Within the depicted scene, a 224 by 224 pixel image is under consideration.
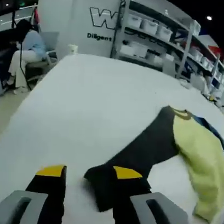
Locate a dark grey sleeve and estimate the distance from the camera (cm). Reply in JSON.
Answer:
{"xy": [146, 149], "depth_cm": 22.2}

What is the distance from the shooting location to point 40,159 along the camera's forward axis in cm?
15.1

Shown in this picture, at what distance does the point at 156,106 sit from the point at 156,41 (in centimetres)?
275.6

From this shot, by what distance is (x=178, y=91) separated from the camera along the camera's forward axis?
28.16 inches

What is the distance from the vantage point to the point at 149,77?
2.476 feet

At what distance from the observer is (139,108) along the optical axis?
36.6 centimetres

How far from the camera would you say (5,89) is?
1.297 m

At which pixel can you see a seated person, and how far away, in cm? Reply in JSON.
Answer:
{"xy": [29, 45], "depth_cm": 120.9}

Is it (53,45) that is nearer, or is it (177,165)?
(177,165)

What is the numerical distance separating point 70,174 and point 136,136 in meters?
0.163

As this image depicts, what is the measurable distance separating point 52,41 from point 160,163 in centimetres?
220.9

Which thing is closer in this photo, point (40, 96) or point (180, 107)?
point (40, 96)

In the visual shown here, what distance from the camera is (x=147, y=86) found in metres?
0.568

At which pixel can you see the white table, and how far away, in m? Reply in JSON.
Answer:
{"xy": [92, 94], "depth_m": 0.358}

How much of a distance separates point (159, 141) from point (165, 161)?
50 millimetres

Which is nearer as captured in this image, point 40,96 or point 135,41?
point 40,96

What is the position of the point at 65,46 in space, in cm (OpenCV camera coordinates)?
(-90.0, -137.9, 200.5)

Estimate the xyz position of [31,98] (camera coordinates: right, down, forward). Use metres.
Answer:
(-0.221, -0.041, 0.268)

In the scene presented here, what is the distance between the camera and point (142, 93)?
0.462m

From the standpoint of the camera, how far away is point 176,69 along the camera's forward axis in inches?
92.11
